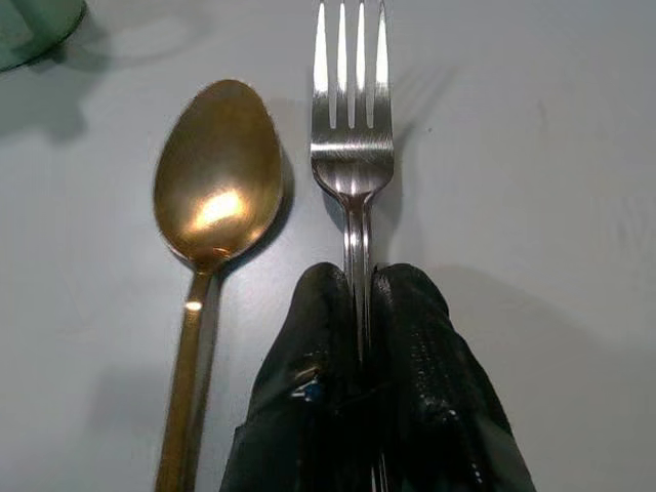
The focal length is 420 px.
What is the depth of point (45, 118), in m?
0.157
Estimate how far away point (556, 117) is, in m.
0.138
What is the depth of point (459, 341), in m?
0.070
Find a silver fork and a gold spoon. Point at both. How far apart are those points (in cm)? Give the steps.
Silver fork: at (352, 156), depth ≈ 11.9 cm
Gold spoon: at (217, 194), depth ≈ 11.9 cm
Offset across the image ≈ 4.0 cm
Depth offset = 11.9 − 11.9 = 0.0 cm
Total distance = √(offset across the image² + depth offset²) = √(4.0² + 0.0²) = 4.0 cm
